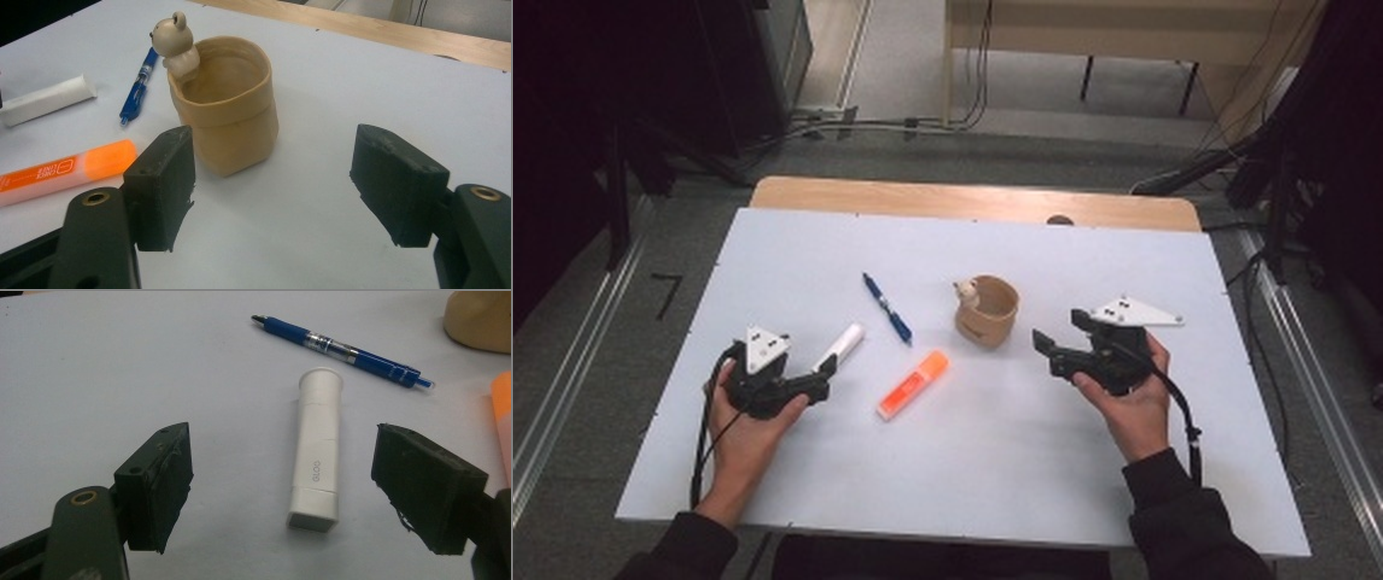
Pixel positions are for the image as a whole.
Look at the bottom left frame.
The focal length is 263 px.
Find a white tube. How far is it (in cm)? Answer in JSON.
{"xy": [316, 450], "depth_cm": 12.3}
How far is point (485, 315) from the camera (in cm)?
18.9
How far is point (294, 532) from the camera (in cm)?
11.9
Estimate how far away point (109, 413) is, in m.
0.165
